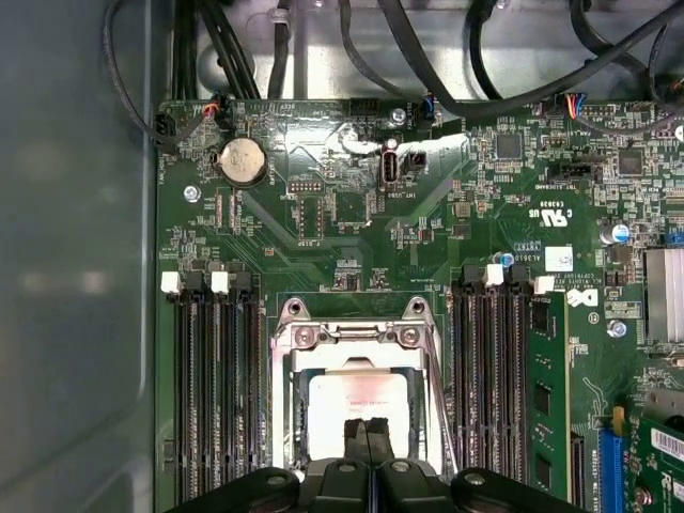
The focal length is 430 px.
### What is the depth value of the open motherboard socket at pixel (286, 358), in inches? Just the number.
7.5

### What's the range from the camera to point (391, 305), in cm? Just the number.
19.5

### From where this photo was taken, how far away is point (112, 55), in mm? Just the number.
154

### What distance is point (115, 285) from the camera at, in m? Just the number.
0.163

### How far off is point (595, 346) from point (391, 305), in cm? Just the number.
9.8

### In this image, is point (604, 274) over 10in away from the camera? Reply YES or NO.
NO

